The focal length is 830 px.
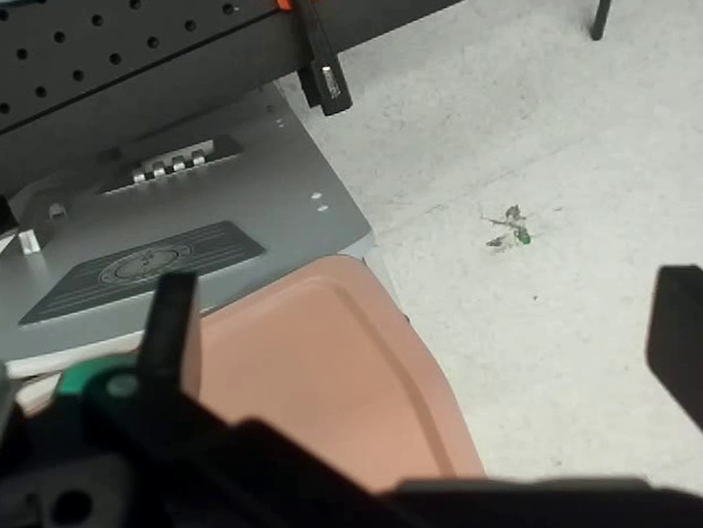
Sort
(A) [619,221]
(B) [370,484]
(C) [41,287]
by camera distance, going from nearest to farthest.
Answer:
1. (B) [370,484]
2. (C) [41,287]
3. (A) [619,221]

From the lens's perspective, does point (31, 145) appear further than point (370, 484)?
Yes

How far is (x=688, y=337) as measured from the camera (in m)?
0.16

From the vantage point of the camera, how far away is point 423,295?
1339 mm

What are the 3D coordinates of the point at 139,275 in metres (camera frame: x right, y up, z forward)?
(-0.114, -0.006, 0.440)

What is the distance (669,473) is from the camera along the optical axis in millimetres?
1506

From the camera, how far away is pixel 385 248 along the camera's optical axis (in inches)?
51.50

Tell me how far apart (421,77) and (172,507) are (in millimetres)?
1184

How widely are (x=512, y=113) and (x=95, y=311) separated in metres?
0.97

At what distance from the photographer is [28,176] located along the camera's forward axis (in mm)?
517

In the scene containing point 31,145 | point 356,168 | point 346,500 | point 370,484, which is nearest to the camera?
point 346,500

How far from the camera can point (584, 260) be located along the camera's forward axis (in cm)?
135.9

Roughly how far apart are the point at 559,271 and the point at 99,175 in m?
0.83

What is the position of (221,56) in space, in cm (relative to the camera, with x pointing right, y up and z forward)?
(-8.1, 13.0, 50.7)

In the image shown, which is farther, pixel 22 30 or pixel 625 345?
pixel 625 345

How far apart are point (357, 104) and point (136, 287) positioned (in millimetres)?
859

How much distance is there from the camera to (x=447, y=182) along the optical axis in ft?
4.23

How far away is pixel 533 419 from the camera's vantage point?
143.3 cm

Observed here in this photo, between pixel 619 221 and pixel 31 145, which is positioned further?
pixel 619 221

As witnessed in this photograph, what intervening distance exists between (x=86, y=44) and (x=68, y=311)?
0.571ft

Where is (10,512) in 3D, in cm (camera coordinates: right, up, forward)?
(-3.8, -2.8, 9.1)

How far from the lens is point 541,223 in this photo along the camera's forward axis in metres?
1.33

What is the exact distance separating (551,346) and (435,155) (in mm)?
377
